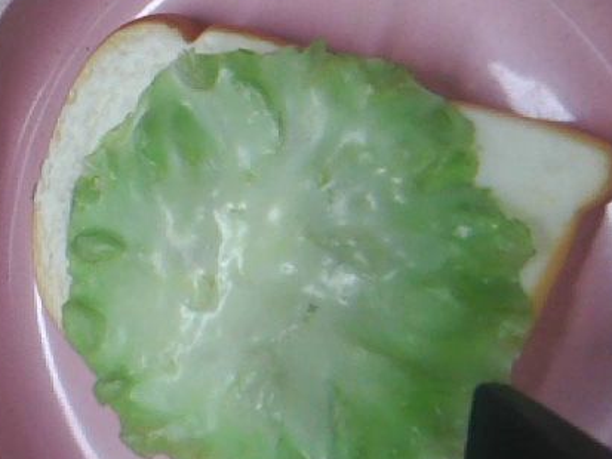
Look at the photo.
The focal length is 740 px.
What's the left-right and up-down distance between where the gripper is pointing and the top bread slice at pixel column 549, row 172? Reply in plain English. 0.066 m to the right and 0.035 m up, then it's aligned.
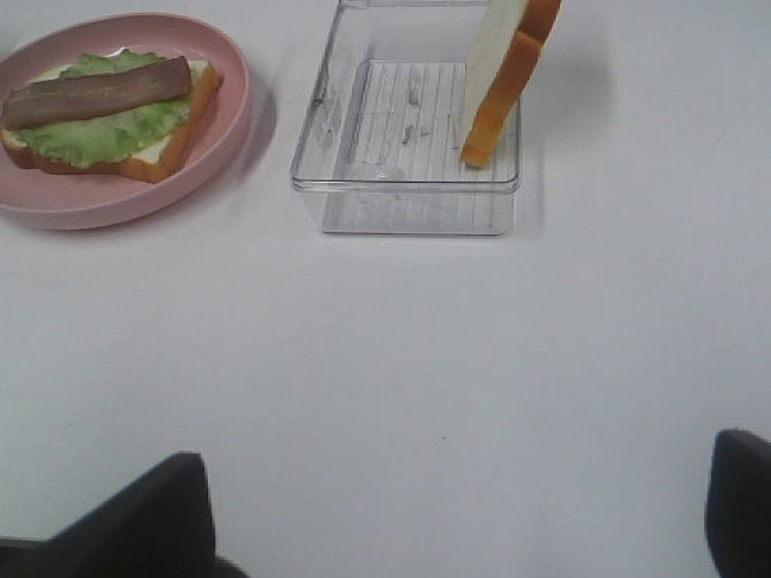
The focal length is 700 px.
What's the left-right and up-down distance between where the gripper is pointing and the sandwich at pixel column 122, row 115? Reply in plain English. 0.202 m to the left and 0.027 m up, then it's aligned.
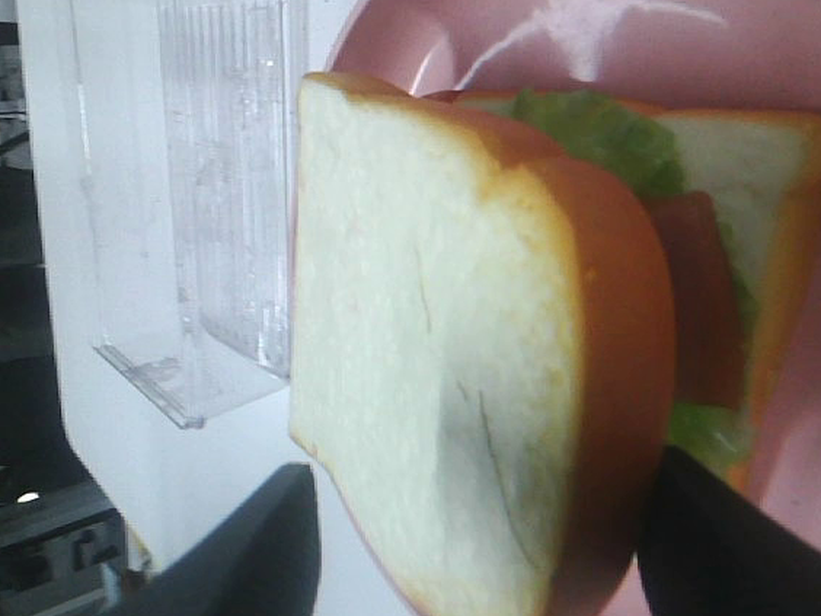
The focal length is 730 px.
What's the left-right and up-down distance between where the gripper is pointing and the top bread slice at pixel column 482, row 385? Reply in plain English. 0.003 m to the right and 0.022 m up, then it's aligned.
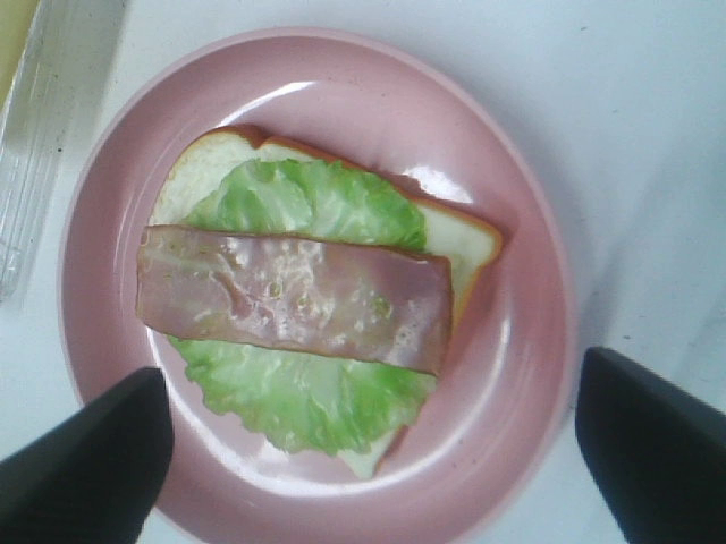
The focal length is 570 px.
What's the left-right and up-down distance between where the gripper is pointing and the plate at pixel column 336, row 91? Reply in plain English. 0.008 m to the left and 0.052 m up, then it's aligned.
